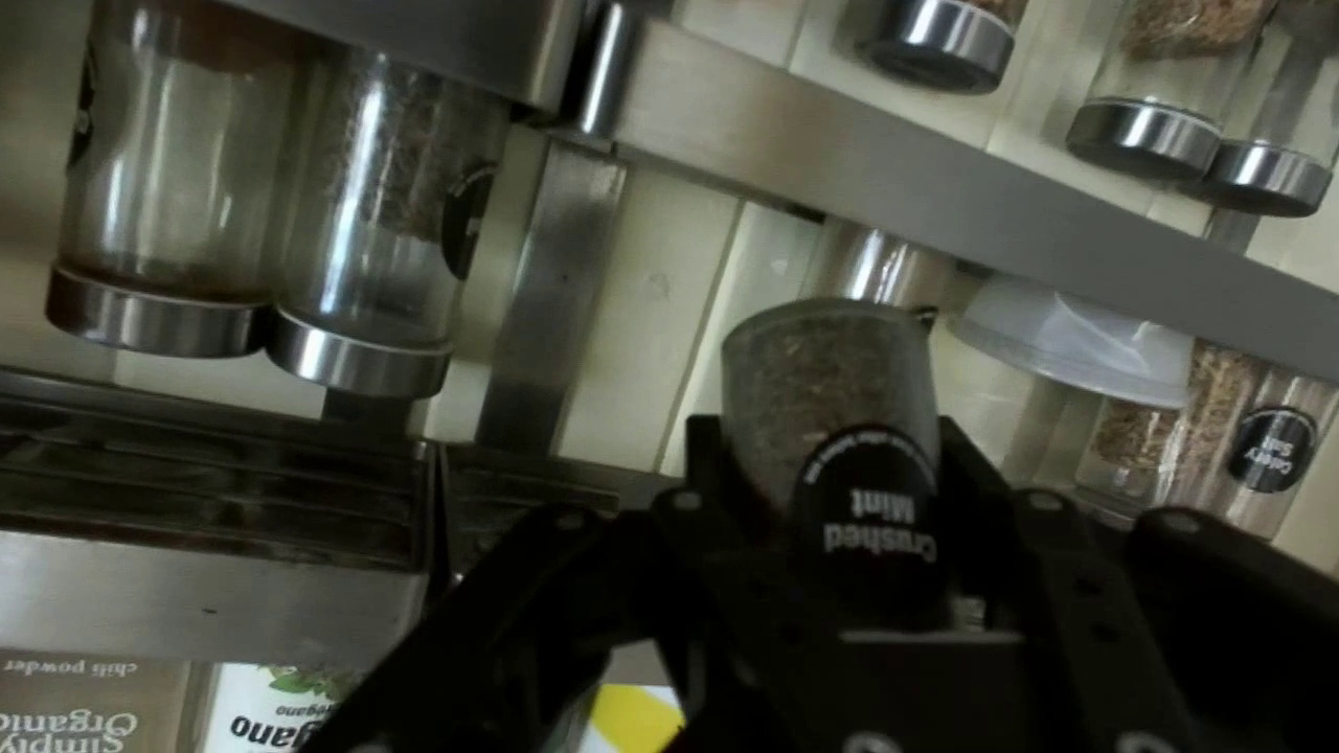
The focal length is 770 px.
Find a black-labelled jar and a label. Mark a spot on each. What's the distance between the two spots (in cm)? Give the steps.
Black-labelled jar: pixel (411, 129), depth ≈ 17.6 cm
Label: pixel (1271, 456), depth ≈ 26.8 cm
Gap across the image ≈ 28.1 cm
Depth gap = 26.8 - 17.6 = 9.2 cm
Total distance = √(gap across the image² + depth gap²) = √(28.1² + 9.2²) = 29.6 cm
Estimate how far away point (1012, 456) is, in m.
0.32
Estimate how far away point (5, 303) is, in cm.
20.0
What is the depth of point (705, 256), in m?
0.25
